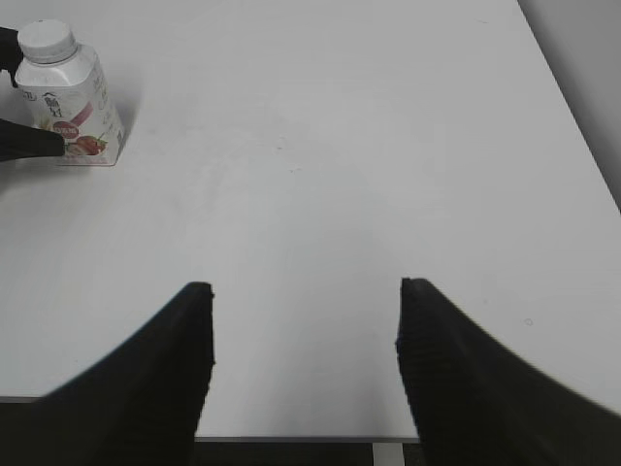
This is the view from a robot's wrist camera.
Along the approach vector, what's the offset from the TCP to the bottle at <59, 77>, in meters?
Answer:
0.283
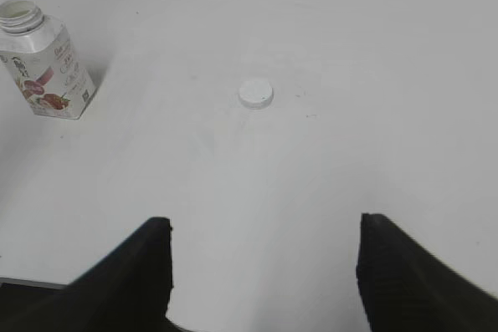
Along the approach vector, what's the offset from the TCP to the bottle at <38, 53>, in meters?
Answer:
0.312
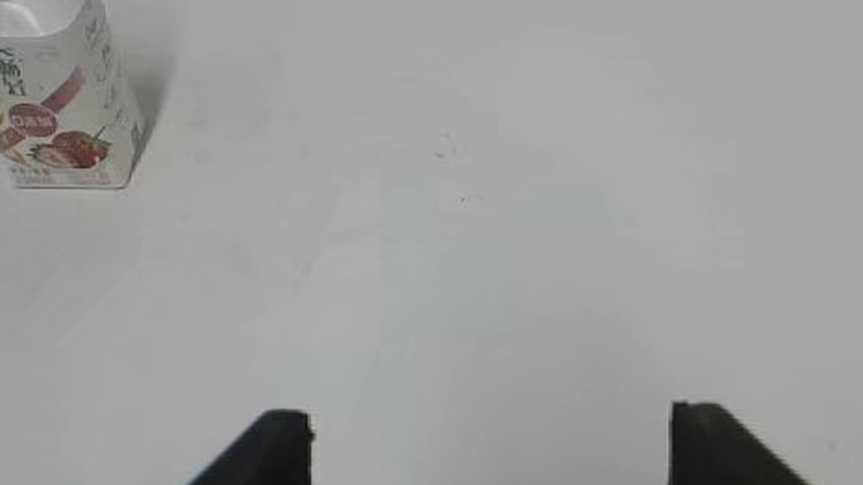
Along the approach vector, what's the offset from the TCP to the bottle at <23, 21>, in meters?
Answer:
0.284
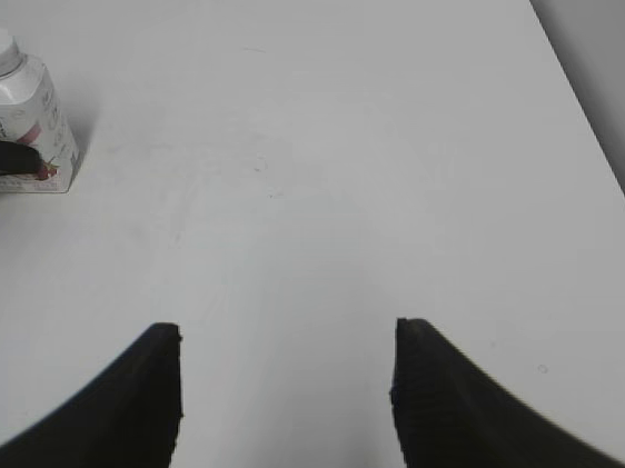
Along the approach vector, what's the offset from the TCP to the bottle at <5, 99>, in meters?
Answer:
0.283
